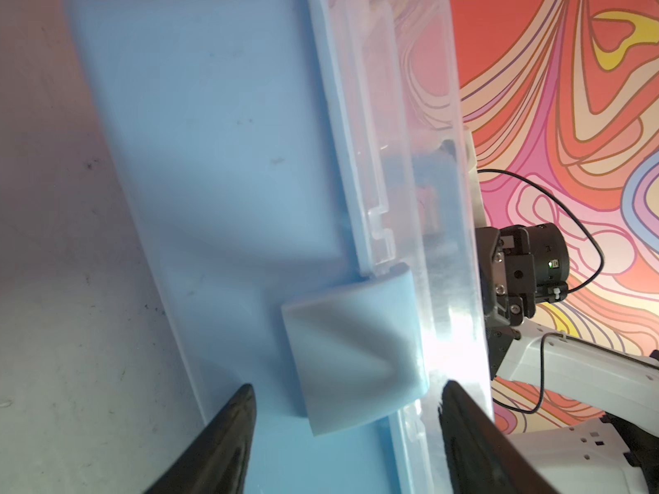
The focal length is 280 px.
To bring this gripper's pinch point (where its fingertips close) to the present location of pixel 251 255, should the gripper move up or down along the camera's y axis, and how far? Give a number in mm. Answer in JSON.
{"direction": "up", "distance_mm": 47}

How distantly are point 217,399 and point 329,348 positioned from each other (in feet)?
0.138

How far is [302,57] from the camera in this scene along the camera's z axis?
3.27 inches

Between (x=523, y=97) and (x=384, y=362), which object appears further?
(x=523, y=97)

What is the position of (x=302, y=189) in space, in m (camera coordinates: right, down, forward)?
(-0.008, -0.017, 0.089)

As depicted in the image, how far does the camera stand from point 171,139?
0.272ft

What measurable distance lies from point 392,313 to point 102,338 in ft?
0.486

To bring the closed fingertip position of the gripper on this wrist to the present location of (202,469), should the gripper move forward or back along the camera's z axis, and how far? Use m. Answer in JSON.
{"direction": "back", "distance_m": 0.031}

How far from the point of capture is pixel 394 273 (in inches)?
3.63

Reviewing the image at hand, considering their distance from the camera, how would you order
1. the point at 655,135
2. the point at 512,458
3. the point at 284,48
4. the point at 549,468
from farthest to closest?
1. the point at 655,135
2. the point at 549,468
3. the point at 284,48
4. the point at 512,458

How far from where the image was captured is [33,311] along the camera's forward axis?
126 millimetres

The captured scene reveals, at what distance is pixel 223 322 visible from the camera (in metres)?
0.093

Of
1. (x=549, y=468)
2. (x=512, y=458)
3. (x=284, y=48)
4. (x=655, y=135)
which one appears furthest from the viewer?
(x=655, y=135)

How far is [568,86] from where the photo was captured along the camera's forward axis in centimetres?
48.6

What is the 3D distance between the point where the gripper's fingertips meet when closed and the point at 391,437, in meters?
0.028

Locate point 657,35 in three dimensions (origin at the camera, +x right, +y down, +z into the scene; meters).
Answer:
(0.566, -0.341, 0.431)

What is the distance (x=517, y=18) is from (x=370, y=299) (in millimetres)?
679

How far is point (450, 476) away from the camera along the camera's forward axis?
0.085 m

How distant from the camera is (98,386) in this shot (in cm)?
14.3

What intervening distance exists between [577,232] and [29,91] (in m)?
0.753

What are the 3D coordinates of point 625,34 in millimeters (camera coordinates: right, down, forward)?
(523, -351, 445)

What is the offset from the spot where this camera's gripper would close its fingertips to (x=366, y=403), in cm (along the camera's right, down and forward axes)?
(0.7, 0.0, -0.1)

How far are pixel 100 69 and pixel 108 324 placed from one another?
12.1 centimetres

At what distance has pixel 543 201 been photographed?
1.755 ft

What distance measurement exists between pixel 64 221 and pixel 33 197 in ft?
0.046

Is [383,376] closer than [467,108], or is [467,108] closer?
[383,376]

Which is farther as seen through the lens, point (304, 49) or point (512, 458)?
point (304, 49)
